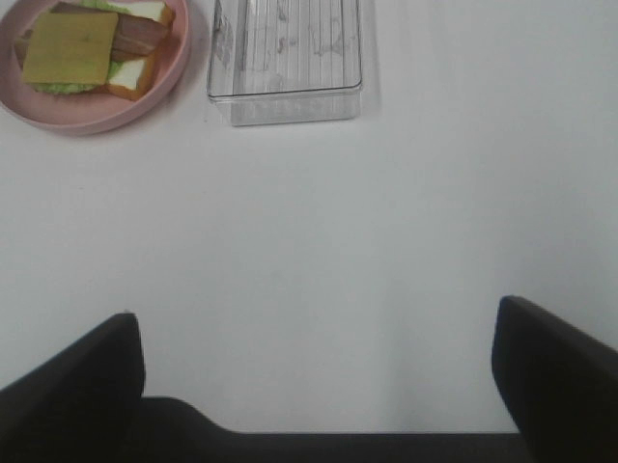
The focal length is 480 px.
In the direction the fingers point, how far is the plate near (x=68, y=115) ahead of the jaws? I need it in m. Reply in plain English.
Roughly 0.364 metres.
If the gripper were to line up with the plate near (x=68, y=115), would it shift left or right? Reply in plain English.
Hmm, left.
